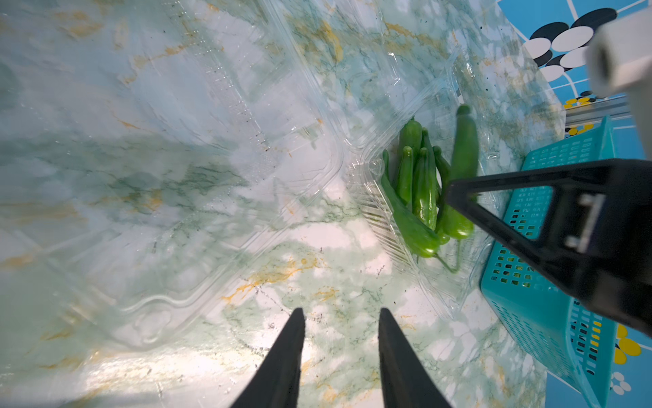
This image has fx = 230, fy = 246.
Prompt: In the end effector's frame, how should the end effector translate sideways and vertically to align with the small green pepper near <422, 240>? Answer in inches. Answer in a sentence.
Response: To line the gripper up with the small green pepper near <422, 240> in its own frame, it should move 3.2 in right and 2.0 in down.

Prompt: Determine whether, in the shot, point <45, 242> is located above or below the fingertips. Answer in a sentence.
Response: Point <45, 242> appears above the fingertips in the shot.

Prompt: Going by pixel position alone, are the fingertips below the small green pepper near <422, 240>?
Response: Yes.

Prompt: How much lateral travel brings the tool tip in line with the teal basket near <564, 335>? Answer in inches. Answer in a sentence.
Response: Compared with the fingertips, the teal basket near <564, 335> sits off to the side by 9.0 in right.

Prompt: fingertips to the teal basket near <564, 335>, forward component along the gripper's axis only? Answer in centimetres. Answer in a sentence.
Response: Looking down the gripper's axis, the fingertips are behind the teal basket near <564, 335> by 8.0 cm.

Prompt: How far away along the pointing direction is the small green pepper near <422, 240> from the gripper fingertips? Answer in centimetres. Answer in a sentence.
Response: Moving straight along its axis, the tool tip reaches the level of the small green pepper near <422, 240> after 11.4 cm.

